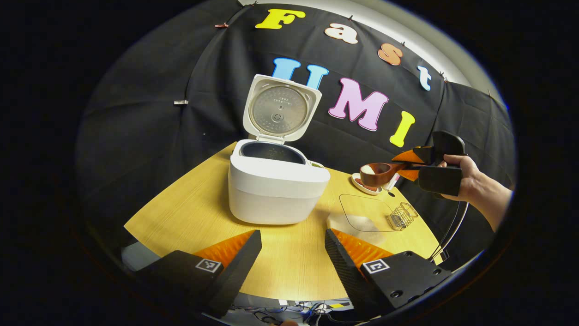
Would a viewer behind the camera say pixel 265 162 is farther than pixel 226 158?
No

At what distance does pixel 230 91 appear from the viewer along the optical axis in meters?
0.727

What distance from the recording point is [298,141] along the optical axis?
0.879m

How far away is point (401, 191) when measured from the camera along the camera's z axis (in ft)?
2.688

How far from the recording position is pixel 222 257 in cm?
8.3

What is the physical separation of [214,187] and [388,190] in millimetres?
926

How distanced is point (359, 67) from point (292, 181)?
87.6 cm

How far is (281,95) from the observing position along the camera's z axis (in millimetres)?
432

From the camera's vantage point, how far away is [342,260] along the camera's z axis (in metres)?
0.084

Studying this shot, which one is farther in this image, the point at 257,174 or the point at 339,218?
the point at 339,218

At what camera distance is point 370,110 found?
75.2 centimetres

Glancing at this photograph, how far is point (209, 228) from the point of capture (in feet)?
0.918

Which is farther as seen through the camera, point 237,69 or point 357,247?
point 237,69

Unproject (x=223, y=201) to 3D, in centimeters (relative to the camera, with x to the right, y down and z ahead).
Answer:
(-19.1, 12.4, 38.1)

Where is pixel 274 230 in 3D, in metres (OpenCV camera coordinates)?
(-0.038, 0.198, 0.345)

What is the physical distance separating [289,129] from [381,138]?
2.250 ft

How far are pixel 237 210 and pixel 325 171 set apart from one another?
22.5 centimetres

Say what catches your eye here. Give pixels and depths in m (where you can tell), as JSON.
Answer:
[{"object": "wooden spoon", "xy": [381, 173]}, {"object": "table", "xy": [180, 212], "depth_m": 0.278}, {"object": "rice cooker", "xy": [274, 189], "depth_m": 0.274}]
